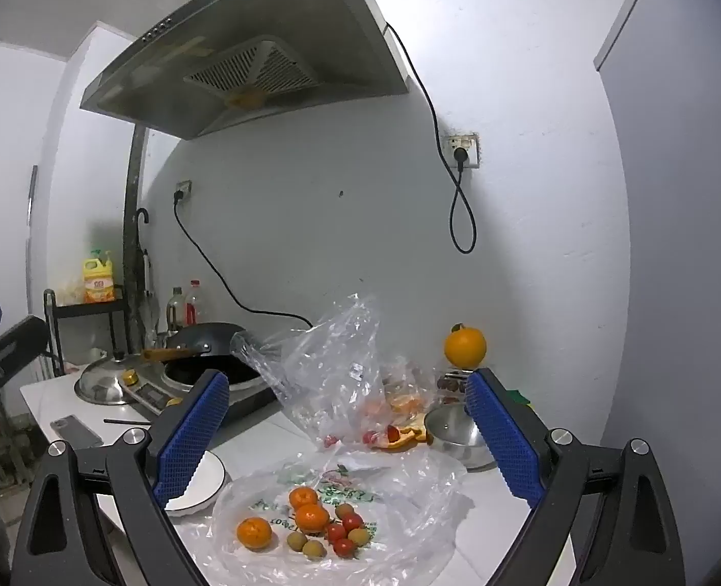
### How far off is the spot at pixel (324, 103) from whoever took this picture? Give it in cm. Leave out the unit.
83.5

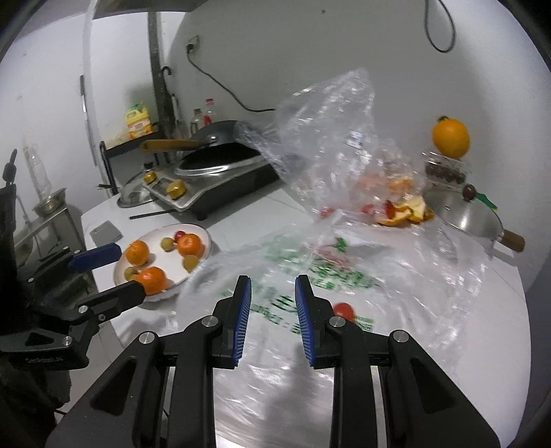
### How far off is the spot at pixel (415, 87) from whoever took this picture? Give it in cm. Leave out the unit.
37.3

